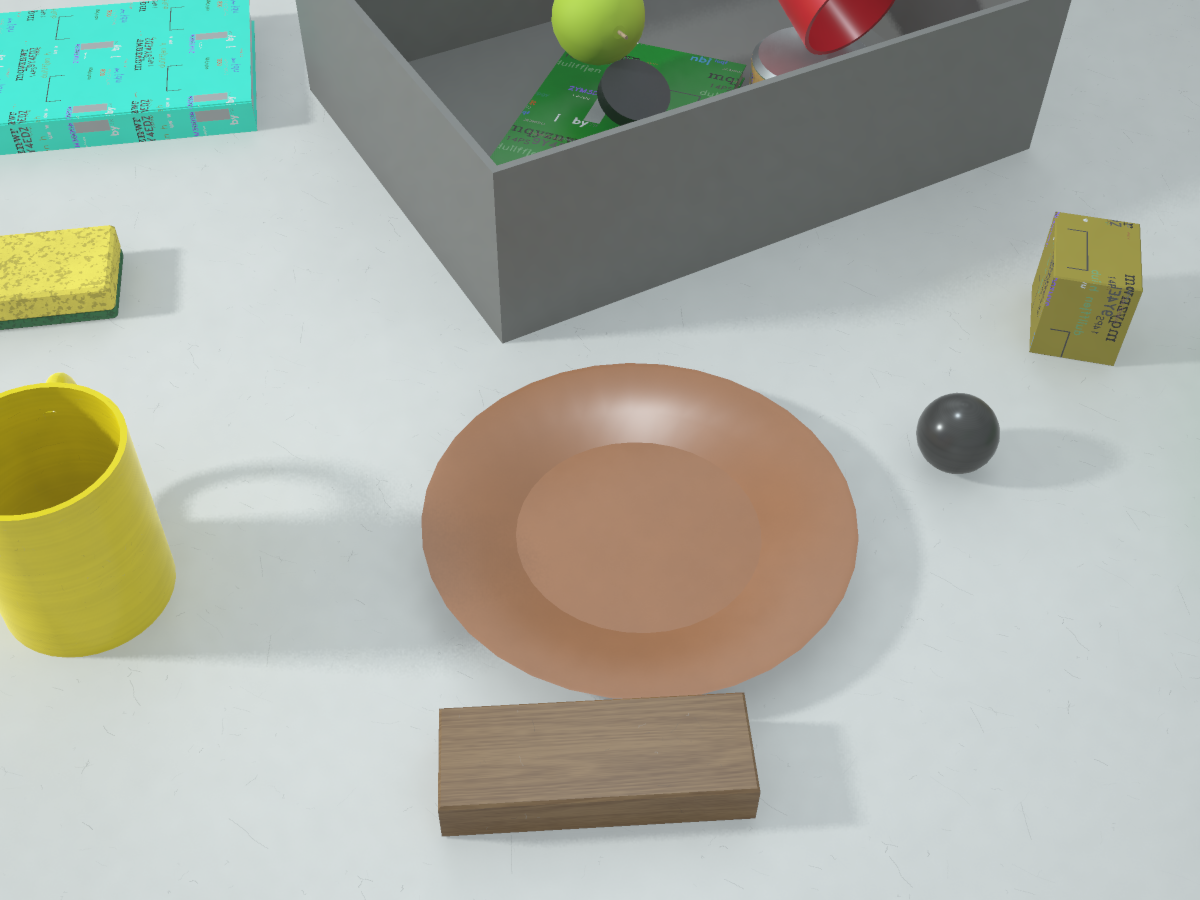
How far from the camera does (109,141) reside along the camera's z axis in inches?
36.61

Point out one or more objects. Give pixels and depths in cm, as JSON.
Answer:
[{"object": "ball", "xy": [958, 433], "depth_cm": 70.8}, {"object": "box", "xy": [1086, 288], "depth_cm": 76.1}]

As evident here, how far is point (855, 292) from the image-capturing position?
838mm

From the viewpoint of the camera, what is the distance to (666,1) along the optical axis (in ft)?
3.480

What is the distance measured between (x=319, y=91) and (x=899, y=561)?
1.734 ft

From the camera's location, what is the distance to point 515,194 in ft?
2.405

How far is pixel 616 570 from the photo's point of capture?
68.7 cm

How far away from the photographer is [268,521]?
71.1 centimetres

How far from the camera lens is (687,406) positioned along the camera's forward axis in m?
0.753

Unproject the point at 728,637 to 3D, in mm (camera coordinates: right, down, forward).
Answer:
(61, 88, 653)

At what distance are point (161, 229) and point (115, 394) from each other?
14.7cm

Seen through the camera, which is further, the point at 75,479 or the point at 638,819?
the point at 75,479

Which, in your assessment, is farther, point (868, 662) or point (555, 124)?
point (555, 124)

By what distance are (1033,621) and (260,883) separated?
0.378m

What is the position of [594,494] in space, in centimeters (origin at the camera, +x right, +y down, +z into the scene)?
(-0.3, 2.3, 72.1)

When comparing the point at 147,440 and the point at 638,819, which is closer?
the point at 638,819

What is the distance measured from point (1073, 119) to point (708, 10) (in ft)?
0.925

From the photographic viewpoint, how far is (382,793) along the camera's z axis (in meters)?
0.608
